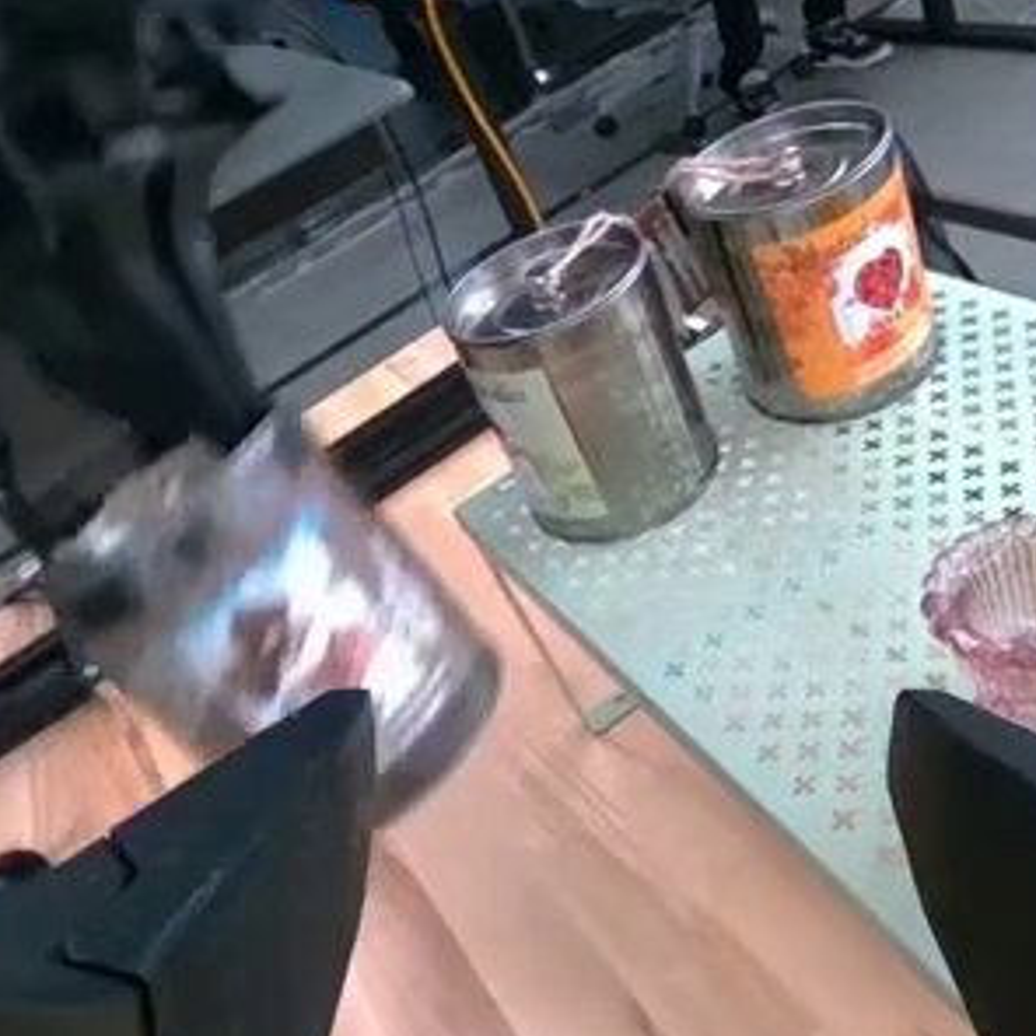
Relative to the camera, the orange label near column 841, row 274 sits at a depth of 0.383 meters.
The width across the orange label near column 841, row 274 works out to 0.054 meters.
